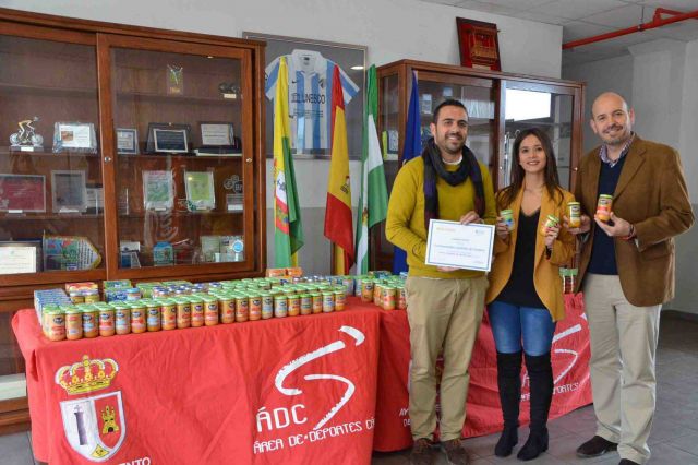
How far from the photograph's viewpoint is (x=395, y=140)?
14.9ft

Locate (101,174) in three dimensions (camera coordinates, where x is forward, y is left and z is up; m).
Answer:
(3.29, 1.43, 0.34)

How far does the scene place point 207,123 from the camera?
3736mm

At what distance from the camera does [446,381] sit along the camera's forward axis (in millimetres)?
2779

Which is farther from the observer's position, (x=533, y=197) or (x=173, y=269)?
(x=173, y=269)

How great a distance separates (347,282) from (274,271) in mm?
420

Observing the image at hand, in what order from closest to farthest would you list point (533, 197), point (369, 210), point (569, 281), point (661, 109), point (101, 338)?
point (101, 338) → point (533, 197) → point (569, 281) → point (369, 210) → point (661, 109)

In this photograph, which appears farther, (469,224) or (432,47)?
(432,47)

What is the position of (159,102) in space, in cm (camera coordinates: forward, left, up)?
(363, 121, 84)

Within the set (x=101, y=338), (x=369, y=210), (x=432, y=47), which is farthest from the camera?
(x=432, y=47)

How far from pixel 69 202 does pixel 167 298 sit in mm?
1320

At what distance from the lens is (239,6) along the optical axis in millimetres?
4102

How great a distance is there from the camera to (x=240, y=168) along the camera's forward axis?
3.69m

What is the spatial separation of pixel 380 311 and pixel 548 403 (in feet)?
3.05

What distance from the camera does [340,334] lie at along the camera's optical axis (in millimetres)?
2695

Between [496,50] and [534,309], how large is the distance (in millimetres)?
3277

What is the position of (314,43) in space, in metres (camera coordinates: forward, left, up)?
(4.39, 0.27, 1.46)

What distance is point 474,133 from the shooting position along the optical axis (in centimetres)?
505

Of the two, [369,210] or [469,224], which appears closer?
[469,224]

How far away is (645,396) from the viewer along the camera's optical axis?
8.63 feet

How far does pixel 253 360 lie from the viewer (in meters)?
2.50

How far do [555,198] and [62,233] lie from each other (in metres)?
2.79

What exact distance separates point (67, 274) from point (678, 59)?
6.32 metres
